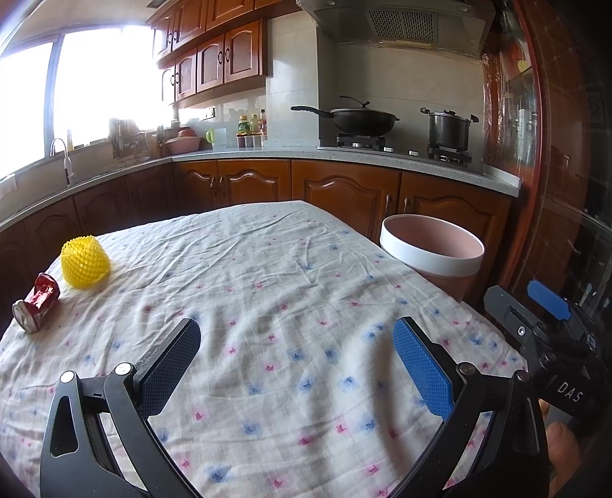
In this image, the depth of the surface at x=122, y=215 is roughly 113.9 centimetres.
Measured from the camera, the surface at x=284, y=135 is 124.8 centimetres away.
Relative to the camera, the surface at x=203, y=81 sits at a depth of 128.2 centimetres.
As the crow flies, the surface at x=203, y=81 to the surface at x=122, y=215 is 108.9 centimetres.
